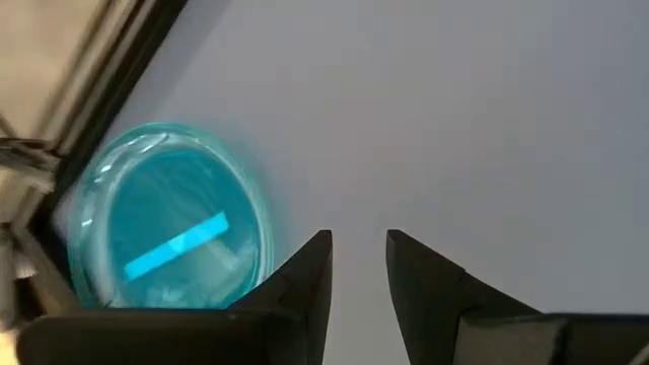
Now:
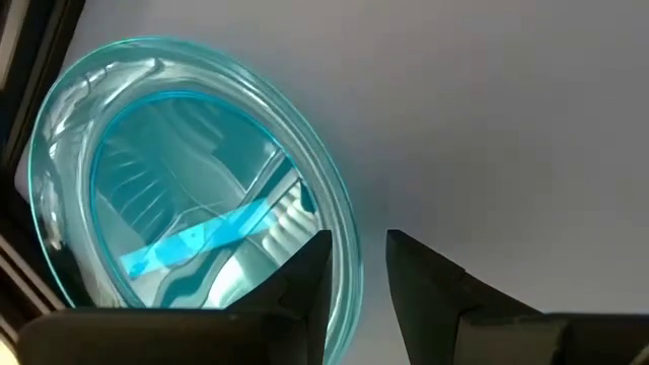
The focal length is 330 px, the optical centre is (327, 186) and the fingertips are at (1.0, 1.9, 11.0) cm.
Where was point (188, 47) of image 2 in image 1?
[186, 128]
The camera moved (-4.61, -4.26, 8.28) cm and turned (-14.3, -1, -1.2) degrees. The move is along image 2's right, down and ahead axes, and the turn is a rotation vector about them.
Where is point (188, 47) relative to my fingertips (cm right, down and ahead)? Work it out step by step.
Match in image 1: (186, 128)
Lens distortion: small
With the camera's turn undone = (186, 128) rotated by (14.3, 1, 1.2) degrees = (184, 35)
Parallax in y = 35 − 47 = -12 px
Pixels from centre = 35 − 186 = -151 px
Depth = (focal length × move down − pixels from centre × move ahead) ÷ parallax = (330 × (-4.26) − (-151) × 8.28) ÷ (-12) = (-1405.8 − (-1250.28)) ÷ (-12) = -155.52 ÷ (-12) = 13.0 cm
Right of the camera = (x − centre x) × depth ÷ focal length = (188 − 327) × 13.0 ÷ 330 = -5.5 cm
Down from the camera = (y − centre y) × depth ÷ focal length = (47 − 186) × 13.0 ÷ 330 = -5.5 cm
From the fingertips = (right, down, depth) − fingertips = (-5.5, -5.5, 13.0) − (1.0, 1.9, 11.0) = (-6.5, -7.4, 2.0) cm
Between the fingers? no
